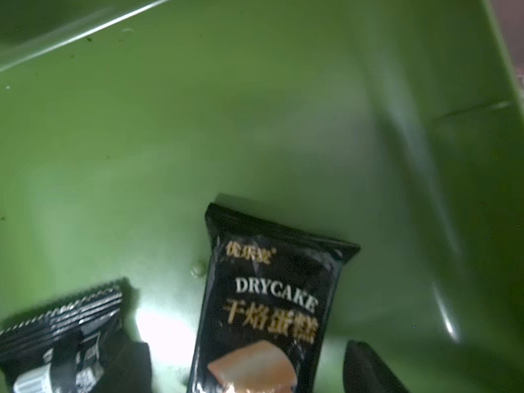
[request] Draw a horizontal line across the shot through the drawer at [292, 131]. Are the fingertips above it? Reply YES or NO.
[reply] NO
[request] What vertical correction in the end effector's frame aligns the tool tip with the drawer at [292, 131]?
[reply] up: 4.2 cm
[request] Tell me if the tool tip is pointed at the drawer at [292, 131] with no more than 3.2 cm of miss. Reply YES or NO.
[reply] NO
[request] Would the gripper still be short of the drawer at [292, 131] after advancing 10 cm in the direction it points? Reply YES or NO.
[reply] NO
